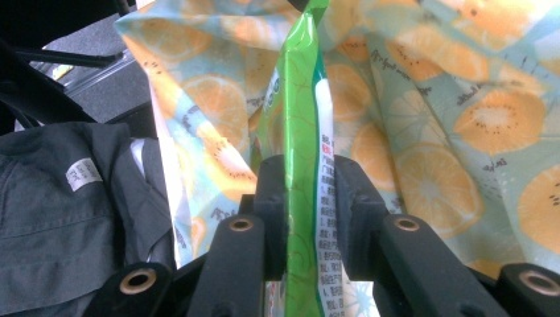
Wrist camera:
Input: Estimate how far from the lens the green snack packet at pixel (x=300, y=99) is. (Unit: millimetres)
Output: 84 mm
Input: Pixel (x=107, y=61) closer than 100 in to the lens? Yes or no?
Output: Yes
